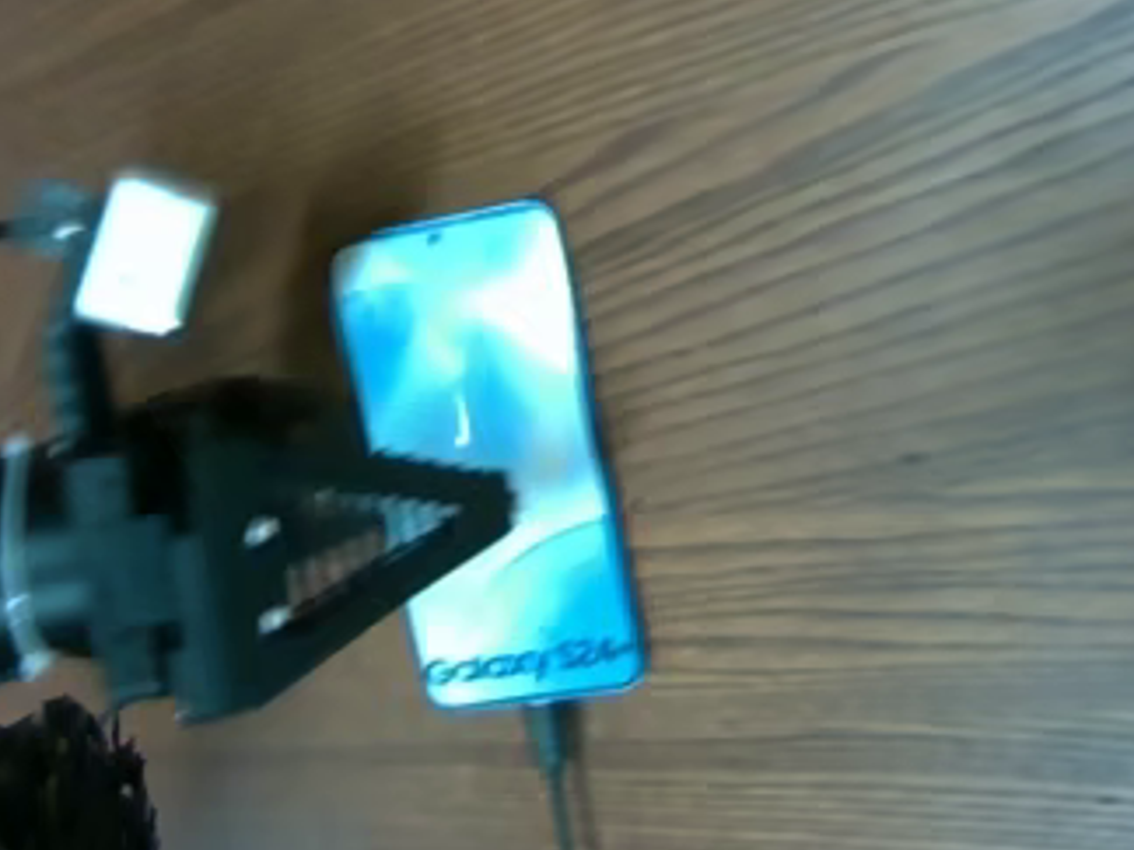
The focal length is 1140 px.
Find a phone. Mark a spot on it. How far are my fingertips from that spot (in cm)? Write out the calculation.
Where the fingertips would meet: pixel (695, 772), depth ≈ 9.5 cm
Phone: pixel (453, 288), depth ≈ 36.5 cm
Ahead = object depth - fingertip depth = 36.5 - 9.5 = 27.0 cm
Right of the fingertips ≈ -7.8 cm
Down from the fingertips ≈ -5.6 cm
Straight-line distance = √(ahead² + right² + down²) = √(27.0² + (-7.8)² + (-5.6)²) = 28.7 cm
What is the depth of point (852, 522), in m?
0.331
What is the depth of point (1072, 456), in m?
0.301
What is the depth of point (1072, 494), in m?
0.303
